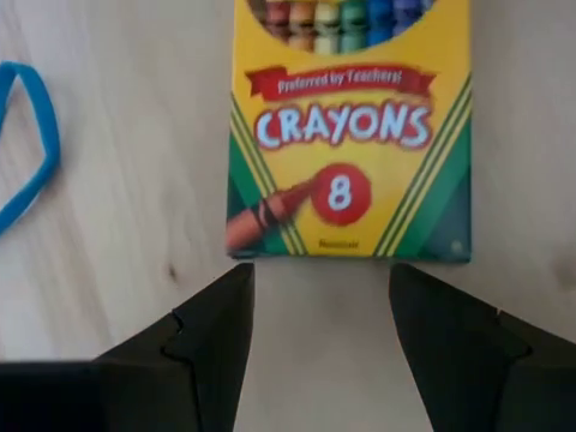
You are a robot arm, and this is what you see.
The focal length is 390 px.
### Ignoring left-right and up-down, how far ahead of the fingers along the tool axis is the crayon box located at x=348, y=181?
0.5 in

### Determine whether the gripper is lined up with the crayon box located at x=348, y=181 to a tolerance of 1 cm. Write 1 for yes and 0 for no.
0

